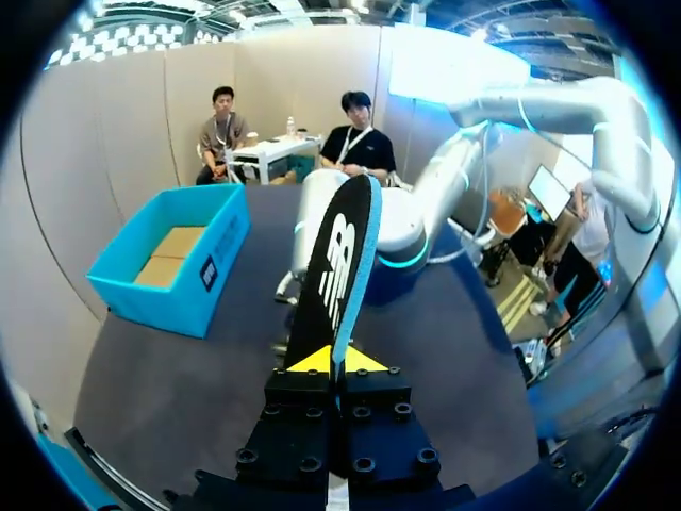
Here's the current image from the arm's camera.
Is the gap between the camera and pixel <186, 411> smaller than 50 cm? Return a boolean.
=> True
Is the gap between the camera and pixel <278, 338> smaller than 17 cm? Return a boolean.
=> False
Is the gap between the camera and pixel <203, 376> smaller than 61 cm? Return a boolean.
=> True
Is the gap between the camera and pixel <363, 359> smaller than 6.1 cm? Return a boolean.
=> False
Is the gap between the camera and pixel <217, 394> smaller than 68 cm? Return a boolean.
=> True
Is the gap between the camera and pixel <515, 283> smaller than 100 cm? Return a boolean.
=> False
